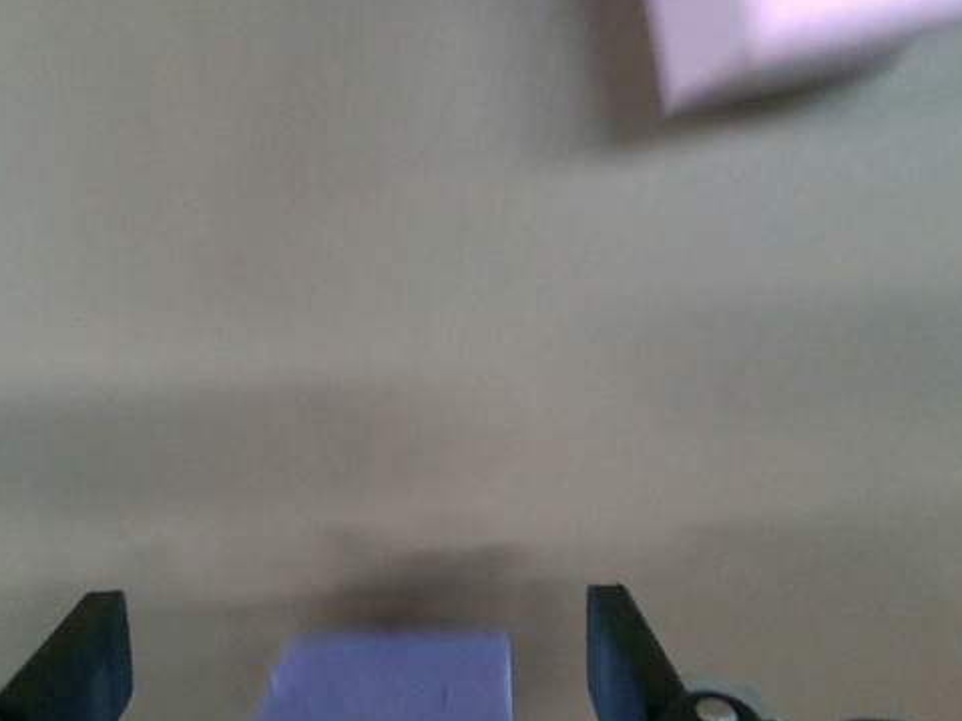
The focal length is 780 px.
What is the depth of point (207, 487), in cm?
21.0
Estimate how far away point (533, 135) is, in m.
0.193
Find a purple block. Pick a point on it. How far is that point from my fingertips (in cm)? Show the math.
Where the fingertips would meet: at (361, 597), depth: about 16.4 cm
Purple block: at (378, 713), depth: about 16.2 cm
Ahead = object depth - fingertip depth = 16.2 - 16.4 = -0.2 cm
Right of the fingertips: about 0.4 cm
Down from the fingertips: about 2.4 cm
Straight-line distance = sqrt(ahead^2 + right^2 + down^2) = sqrt((-0.2)^2 + 0.4^2 + 2.4^2) = 2.4 cm
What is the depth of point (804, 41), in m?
0.126
